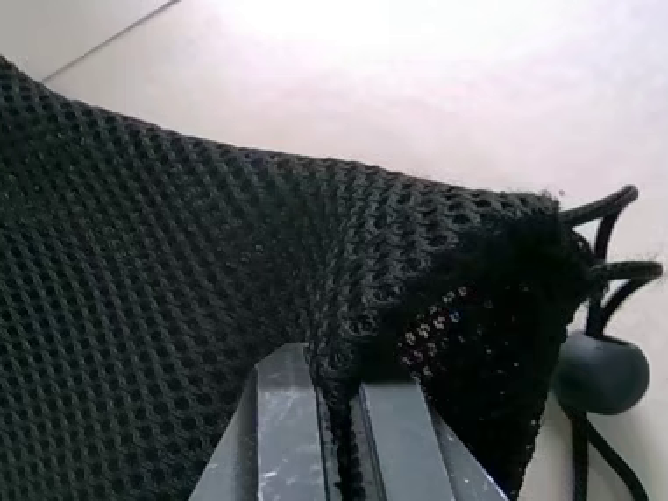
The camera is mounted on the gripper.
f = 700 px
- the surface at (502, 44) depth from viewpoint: 172mm
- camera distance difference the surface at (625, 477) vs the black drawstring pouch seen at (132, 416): 21mm
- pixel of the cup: cup not visible
